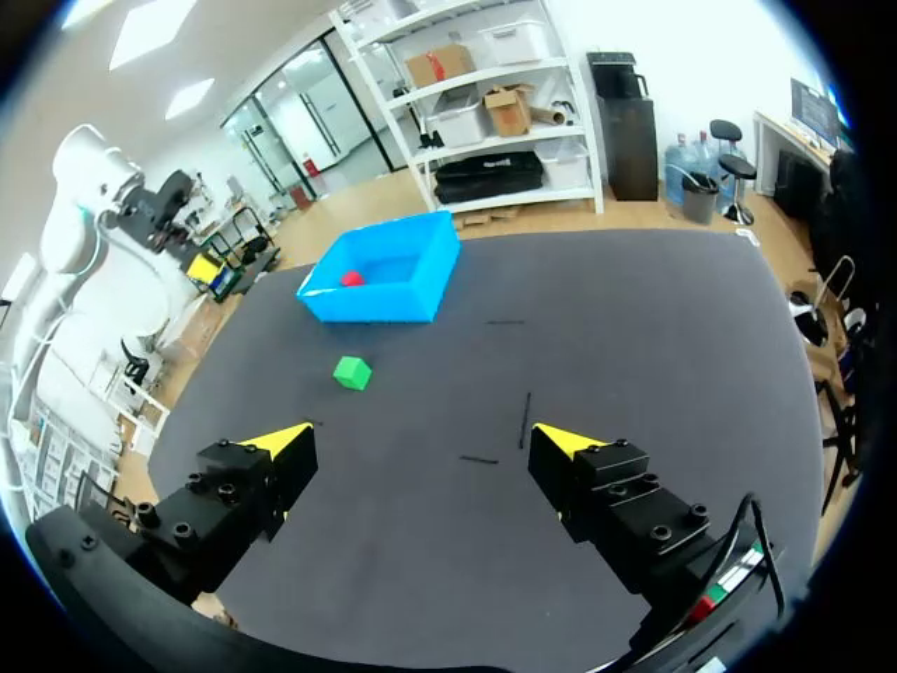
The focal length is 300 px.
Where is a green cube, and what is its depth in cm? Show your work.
Location: (352, 373)
Edge pixels: (336, 364), (369, 380)
Size in the image = √((369 − 336)² + (380 − 364)²) = 37 px
Actual size ≈ 4.6 cm
Depth = focal length × actual size ÷ size in the image = 300 × 4.6 ÷ 37 = 37.3 cm
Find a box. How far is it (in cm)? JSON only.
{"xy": [400, 299], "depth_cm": 36.7}
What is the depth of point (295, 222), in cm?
362.8
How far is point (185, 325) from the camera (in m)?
2.378
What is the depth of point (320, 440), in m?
0.331
